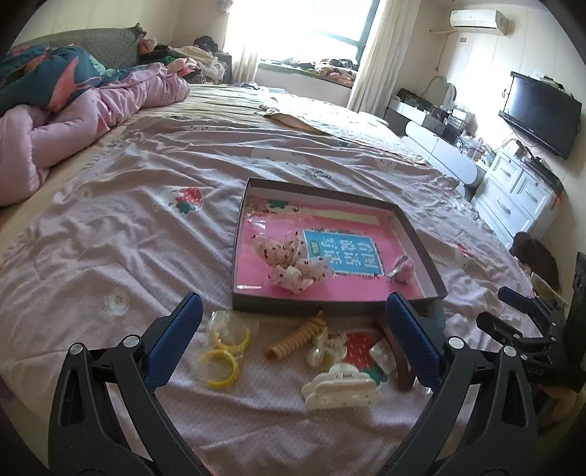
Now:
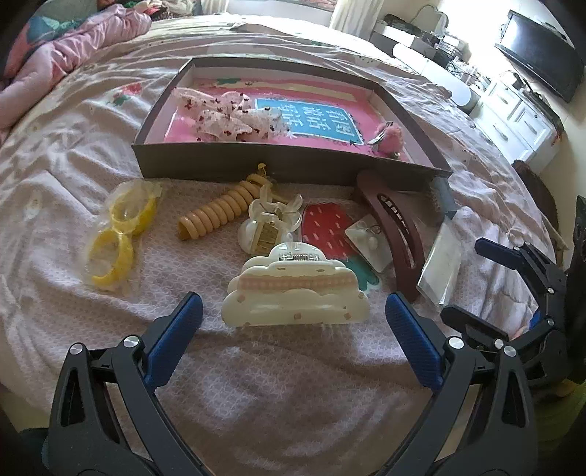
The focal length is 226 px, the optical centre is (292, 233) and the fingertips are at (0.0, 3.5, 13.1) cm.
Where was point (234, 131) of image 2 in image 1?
[304, 287]
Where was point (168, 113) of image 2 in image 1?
[244, 249]
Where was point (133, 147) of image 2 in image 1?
[234, 294]
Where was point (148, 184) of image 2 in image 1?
[242, 319]
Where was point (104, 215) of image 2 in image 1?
[211, 337]
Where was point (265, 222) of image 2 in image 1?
[325, 352]
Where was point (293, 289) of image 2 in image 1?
[343, 391]
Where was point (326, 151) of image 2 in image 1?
[360, 302]
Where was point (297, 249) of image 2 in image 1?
[345, 369]
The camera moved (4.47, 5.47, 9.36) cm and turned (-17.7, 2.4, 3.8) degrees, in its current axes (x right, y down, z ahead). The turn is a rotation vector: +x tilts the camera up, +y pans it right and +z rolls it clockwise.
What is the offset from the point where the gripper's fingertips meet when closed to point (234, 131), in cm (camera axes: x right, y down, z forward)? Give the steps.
Same point in image 1: (304, 287)
Lens distortion: too large to triangulate
Depth ≈ 14.6 cm
Right of the camera ≈ -4.2 cm
Down from the camera ≈ -7.3 cm
From the fingertips = (right, down, depth) − fingertips = (-4.2, -7.3, 14.6) − (0.0, 3.5, 13.1) = (-4.2, -10.8, 1.5) cm
Would closing now pinch that exact spot? no
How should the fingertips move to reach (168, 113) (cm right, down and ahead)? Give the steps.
Same point in image 1: (244, 249)
Lens distortion: too large to triangulate
Depth ≈ 18.1 cm
Right of the camera ≈ -12.6 cm
Down from the camera ≈ -12.3 cm
From the fingertips = (right, down, depth) − fingertips = (-12.6, -12.3, 18.1) − (0.0, 3.5, 13.1) = (-12.6, -15.8, 5.0) cm
Would closing now pinch that exact spot? no
